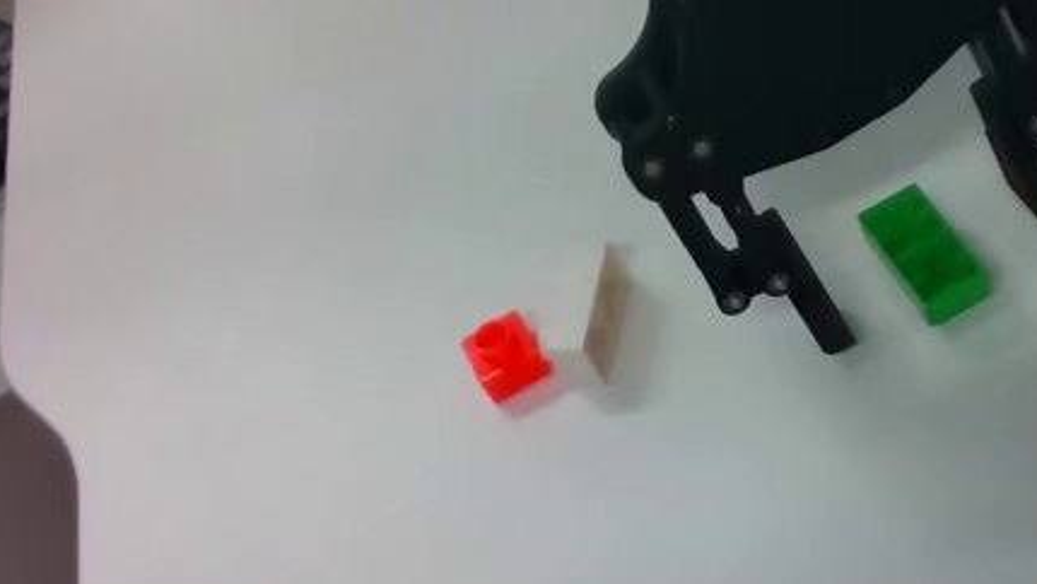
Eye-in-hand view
How much does the green block at (922,252) measure along its longest side? 3.2 cm
Would you mind estimating how wide the green block at (922,252) is? 1.6 cm
